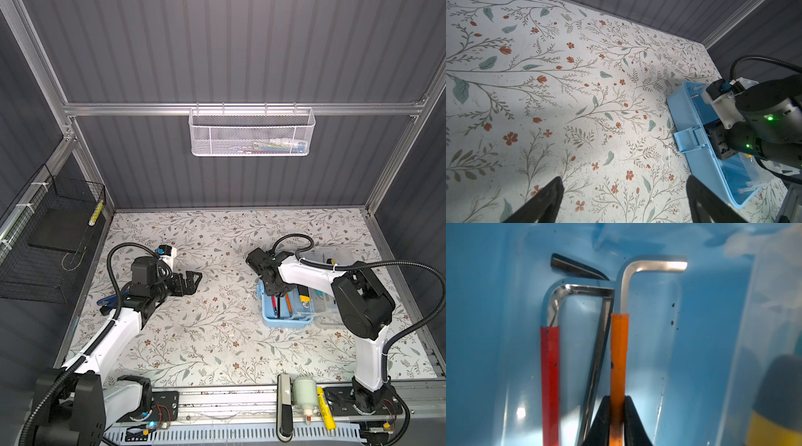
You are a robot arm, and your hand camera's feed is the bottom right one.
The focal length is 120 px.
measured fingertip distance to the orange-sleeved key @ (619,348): 0.044 meters
